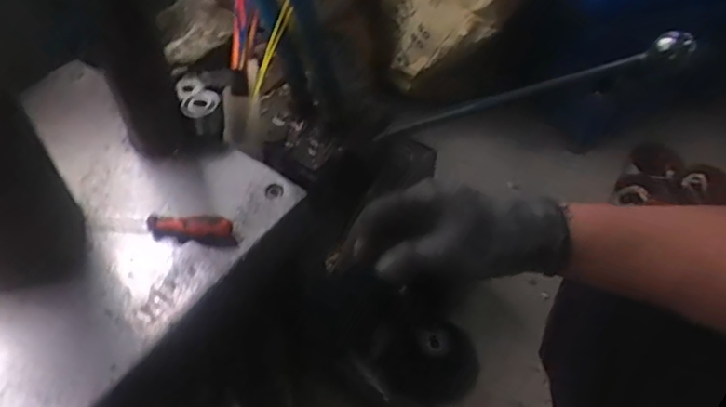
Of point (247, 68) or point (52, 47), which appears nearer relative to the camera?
point (247, 68)

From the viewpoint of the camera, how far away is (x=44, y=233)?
1.839 feet

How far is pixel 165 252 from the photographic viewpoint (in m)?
0.624

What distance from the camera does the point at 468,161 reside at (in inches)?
49.09

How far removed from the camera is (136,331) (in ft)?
1.863

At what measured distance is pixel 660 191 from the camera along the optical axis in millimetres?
1115

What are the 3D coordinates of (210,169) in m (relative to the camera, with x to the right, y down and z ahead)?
(-0.169, -0.038, 0.704)

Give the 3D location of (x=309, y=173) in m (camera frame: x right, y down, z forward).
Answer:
(-0.069, -0.039, 0.811)

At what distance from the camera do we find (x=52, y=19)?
3.159 feet

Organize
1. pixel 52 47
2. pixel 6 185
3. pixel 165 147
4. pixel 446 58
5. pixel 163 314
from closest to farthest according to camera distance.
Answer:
pixel 6 185 < pixel 163 314 < pixel 165 147 < pixel 52 47 < pixel 446 58

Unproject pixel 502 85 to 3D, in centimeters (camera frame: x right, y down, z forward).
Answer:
(27.8, -23.5, 126.6)

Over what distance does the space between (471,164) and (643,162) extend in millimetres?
313

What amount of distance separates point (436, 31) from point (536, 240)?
87.7cm

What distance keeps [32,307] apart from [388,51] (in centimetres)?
91.4

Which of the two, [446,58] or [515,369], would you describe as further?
[446,58]

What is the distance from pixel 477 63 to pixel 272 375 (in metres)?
0.689

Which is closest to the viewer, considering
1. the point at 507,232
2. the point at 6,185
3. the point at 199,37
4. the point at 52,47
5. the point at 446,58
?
the point at 507,232

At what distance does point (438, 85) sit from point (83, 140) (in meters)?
0.762

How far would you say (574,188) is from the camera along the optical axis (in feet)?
3.928

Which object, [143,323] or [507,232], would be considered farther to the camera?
[143,323]

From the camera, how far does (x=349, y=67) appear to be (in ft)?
4.073

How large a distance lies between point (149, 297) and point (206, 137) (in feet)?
0.647

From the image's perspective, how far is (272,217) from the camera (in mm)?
645
